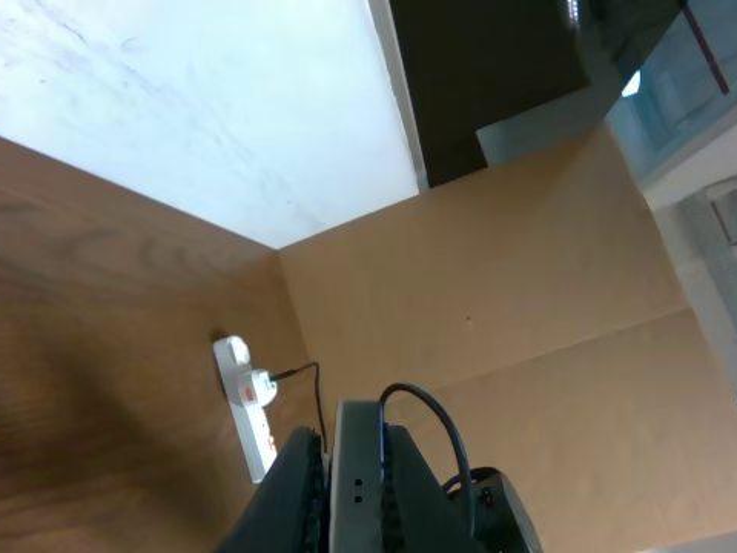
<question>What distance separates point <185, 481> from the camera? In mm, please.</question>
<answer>Approx. 539 mm</answer>
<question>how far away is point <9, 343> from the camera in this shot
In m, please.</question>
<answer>Approx. 0.382 m</answer>
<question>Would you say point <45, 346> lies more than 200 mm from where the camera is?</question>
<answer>Yes</answer>
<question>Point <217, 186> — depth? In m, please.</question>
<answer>Approx. 0.687 m</answer>
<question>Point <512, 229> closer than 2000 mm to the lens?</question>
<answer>Yes</answer>
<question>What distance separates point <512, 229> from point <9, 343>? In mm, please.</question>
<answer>Approx. 896 mm</answer>
